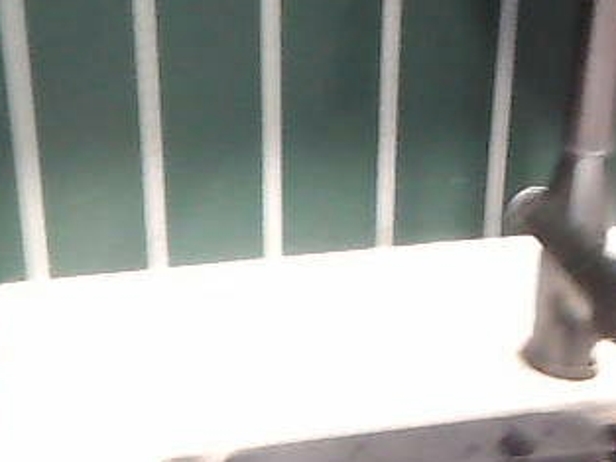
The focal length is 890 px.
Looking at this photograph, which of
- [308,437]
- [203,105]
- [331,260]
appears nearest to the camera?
[308,437]

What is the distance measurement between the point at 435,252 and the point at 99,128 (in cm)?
24.4

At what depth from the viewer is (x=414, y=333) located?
2.071ft

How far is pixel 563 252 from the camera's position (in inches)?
20.85

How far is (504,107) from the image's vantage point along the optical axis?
597 mm

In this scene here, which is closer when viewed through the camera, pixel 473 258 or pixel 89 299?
pixel 89 299

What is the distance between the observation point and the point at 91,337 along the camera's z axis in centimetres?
59.0

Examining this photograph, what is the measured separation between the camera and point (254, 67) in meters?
0.548

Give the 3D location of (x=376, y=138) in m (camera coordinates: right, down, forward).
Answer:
(0.045, -0.060, 0.585)

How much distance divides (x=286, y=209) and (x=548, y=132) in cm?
18.2

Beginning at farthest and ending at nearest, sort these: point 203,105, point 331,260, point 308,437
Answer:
point 331,260
point 203,105
point 308,437

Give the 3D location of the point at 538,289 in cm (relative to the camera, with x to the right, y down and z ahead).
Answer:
(14.1, 3.6, 57.4)

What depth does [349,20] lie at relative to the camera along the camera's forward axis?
0.551 metres

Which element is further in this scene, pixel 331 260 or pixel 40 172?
pixel 331 260

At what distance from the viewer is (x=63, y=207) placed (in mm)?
552

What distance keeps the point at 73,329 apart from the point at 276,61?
0.220 metres

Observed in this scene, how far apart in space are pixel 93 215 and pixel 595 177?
0.302 meters

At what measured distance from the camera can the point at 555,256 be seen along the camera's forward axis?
0.542 m

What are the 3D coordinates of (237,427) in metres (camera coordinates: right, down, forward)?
(-0.042, 0.114, 0.525)

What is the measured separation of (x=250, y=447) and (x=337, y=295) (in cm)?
15.1

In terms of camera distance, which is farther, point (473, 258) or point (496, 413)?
point (473, 258)

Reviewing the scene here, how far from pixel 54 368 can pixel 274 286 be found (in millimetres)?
155

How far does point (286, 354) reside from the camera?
0.603 metres
